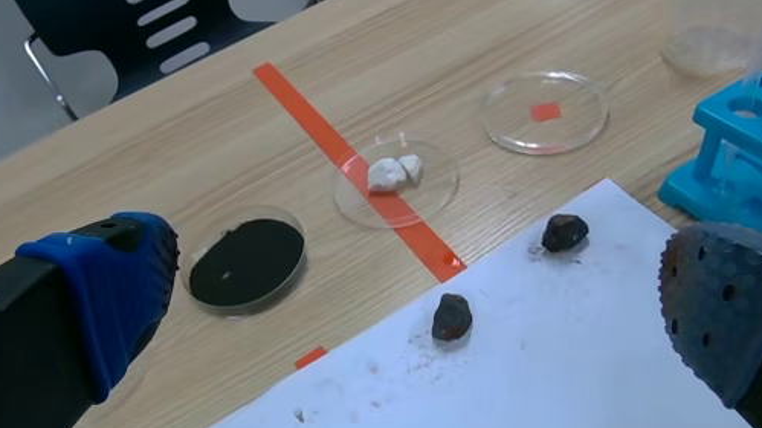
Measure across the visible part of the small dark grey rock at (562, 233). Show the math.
Physical size ≈ 2.7 cm
Endpoints: (544, 233), (587, 233)
Size in the image = 587 − 544 = 43 px
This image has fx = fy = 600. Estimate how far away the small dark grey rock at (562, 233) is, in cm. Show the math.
Depth = focal length × physical size ÷ size in the image = 600 × 2.7 ÷ 43 = 37.7 cm
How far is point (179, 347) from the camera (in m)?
0.386
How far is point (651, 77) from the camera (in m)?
0.463
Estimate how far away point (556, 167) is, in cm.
42.2
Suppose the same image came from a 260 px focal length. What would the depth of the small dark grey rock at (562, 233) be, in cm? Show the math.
Depth = focal length × physical size ÷ size in the image = 260 × 2.7 ÷ 43 = 16.3 cm
